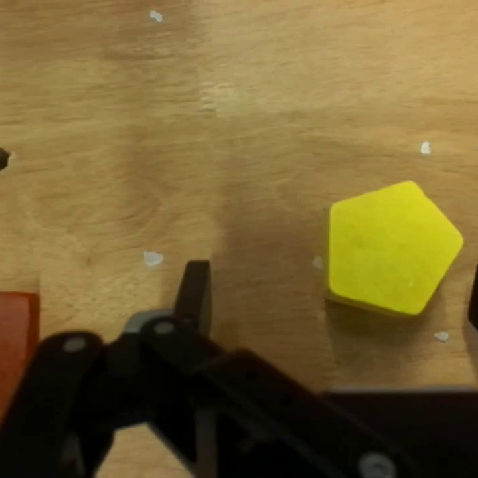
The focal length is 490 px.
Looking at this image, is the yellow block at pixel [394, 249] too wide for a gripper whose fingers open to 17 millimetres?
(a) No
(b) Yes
b
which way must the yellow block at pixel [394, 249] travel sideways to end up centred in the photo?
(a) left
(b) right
a
